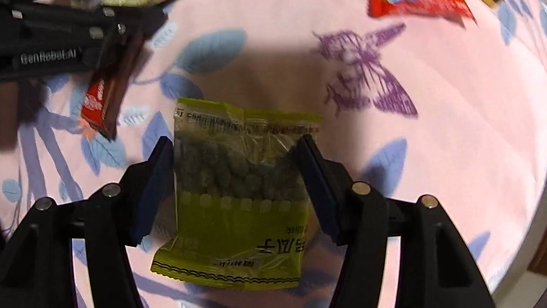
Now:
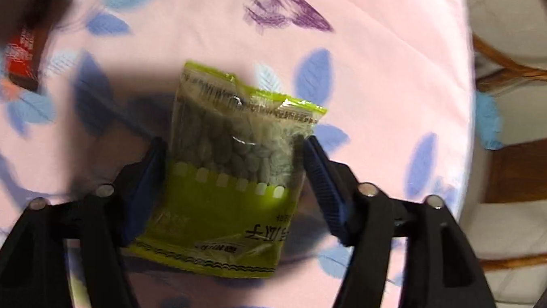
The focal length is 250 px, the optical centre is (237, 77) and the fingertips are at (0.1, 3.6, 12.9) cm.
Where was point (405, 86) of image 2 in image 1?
[476, 183]
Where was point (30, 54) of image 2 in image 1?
[104, 106]
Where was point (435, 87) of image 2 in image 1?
[507, 181]
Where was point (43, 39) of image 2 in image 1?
[118, 90]
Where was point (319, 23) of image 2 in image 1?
[403, 106]
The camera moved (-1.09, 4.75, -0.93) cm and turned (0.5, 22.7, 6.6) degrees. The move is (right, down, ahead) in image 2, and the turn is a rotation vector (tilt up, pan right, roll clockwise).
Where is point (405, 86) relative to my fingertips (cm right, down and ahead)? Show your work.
Match in image 1: (476, 183)
Lens distortion: too large to triangulate
Estimated depth ≈ 15.9 cm
Right of the camera ≈ 12.9 cm
Down from the camera ≈ 0.6 cm
Offset = (right, down, depth) - fingertips = (12.9, 0.6, 15.9) - (0.1, 3.6, 12.9) = (12.8, -3.0, 3.0) cm
Between the fingers? no
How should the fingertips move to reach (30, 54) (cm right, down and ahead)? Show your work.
Match in image 1: (104, 106)
Lens distortion: too large to triangulate
Estimated depth ≈ 11.2 cm
Right of the camera ≈ -12.5 cm
Down from the camera ≈ -1.4 cm
Offset = (right, down, depth) - fingertips = (-12.5, -1.4, 11.2) - (0.1, 3.6, 12.9) = (-12.6, -5.0, -1.7) cm
Between the fingers? no
